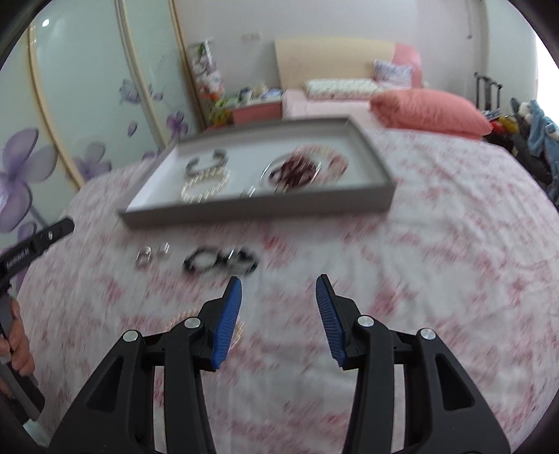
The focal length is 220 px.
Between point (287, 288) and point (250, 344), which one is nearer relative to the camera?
point (250, 344)

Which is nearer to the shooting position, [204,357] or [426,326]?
[204,357]

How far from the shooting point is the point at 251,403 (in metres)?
0.104

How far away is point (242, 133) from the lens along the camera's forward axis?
1.145ft

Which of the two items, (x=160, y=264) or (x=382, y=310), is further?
(x=160, y=264)

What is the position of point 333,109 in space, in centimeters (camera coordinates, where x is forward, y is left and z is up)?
(128.9, -37.6, 80.4)

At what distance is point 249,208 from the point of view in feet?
0.667

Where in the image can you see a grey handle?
[21, 380]

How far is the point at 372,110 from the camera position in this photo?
1212 mm

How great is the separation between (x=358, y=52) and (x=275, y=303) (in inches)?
89.00

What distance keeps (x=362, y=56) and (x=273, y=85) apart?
93.9 centimetres

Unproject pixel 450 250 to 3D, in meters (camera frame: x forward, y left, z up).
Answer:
(0.156, -0.162, -0.022)

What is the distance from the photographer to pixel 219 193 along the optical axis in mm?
261

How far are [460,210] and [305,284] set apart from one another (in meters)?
0.203

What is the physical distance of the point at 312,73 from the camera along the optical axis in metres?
1.637

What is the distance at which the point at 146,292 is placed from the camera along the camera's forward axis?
0.173m

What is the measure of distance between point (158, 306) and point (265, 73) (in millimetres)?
2203

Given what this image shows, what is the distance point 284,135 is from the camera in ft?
1.122
